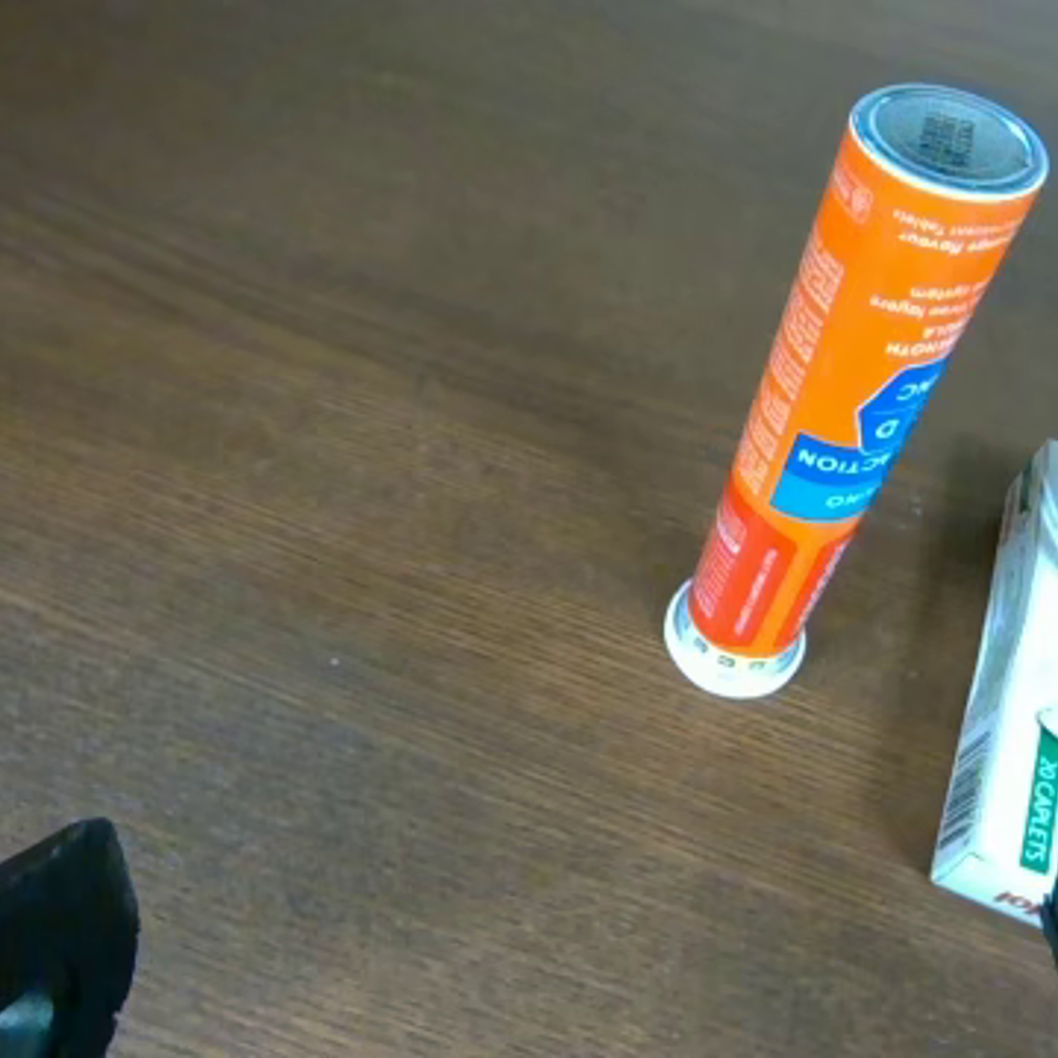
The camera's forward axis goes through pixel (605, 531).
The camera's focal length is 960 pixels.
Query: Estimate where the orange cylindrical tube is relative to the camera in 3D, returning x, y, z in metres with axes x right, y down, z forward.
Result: (0.046, -0.050, 0.128)
